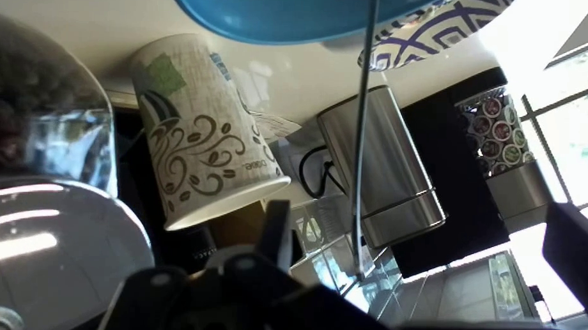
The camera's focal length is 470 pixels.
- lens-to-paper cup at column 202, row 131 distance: 29.4 centimeters
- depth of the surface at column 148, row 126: 31.1 centimeters
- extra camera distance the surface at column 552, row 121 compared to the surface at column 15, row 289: 362.6 centimeters
